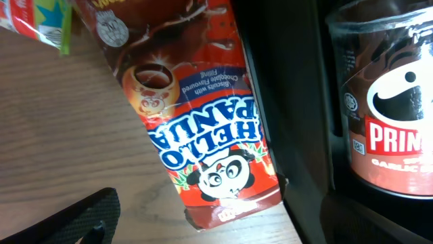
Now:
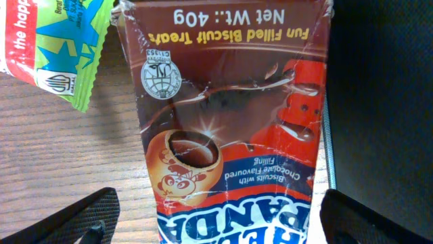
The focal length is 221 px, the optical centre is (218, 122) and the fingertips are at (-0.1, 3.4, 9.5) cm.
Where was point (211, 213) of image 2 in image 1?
[183, 119]
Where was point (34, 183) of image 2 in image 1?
[42, 130]
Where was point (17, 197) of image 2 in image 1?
[28, 144]
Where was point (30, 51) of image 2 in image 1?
[30, 10]
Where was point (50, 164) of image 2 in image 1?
[53, 113]
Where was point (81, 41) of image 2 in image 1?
out of view
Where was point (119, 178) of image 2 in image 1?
[113, 122]
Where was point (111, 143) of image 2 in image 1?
[103, 91]
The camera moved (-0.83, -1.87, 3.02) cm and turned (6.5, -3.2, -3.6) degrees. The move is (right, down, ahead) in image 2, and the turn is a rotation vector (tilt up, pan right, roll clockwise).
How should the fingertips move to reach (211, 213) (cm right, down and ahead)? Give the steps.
Match in image 1: (183, 119)
Lens distortion: small
Without the rotation = (183, 119) rotated by (-6.5, 3.2, 3.6) degrees = (195, 142)
Disparity in y = 142 − 213 = -71 px
Pixels from centre = 142 − 122 = 20 px
Depth = (focal length × move down − pixels from centre × move ahead) / disparity = (221 × (-1.87) − 20 × 3.02) / (-71) = (-413.27 − 60.4) / (-71) = -473.67 / (-71) = 6.7 cm
Right of the camera = (x − centre x) × depth / focal length = (211 − 218) × 6.7 / 221 = -0.2 cm
Down from the camera = (y − centre y) × depth / focal length = (213 − 122) × 6.7 / 221 = 2.8 cm
From the fingertips = (right, down, depth) − fingertips = (-0.2, 2.8, 6.7) − (-0.1, 3.4, 9.5) = (-0.1, -0.6, -2.8) cm
Would the fingertips close on that exact spot? no
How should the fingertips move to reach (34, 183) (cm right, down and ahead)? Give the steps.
Match in image 1: (42, 130)
Lens distortion: small
Without the rotation = (42, 130) rotated by (-6.5, 3.2, 3.6) degrees = (59, 144)
Disparity in y = 144 − 183 = -39 px
Pixels from centre = 144 − 122 = 22 px
Depth = (focal length × move down − pixels from centre × move ahead) / disparity = (221 × (-1.87) − 22 × 3.02) / (-39) = (-413.27 − 66.44) / (-39) = -479.71 / (-39) = 12.3 cm
Right of the camera ≈ -10.4 cm
Down from the camera ≈ 3.4 cm
From the fingertips = (right, down, depth) − fingertips = (-10.4, 3.4, 12.3) − (-0.1, 3.4, 9.5) = (-10.3, 0.0, 2.8) cm
Would the fingertips close on that exact spot? no
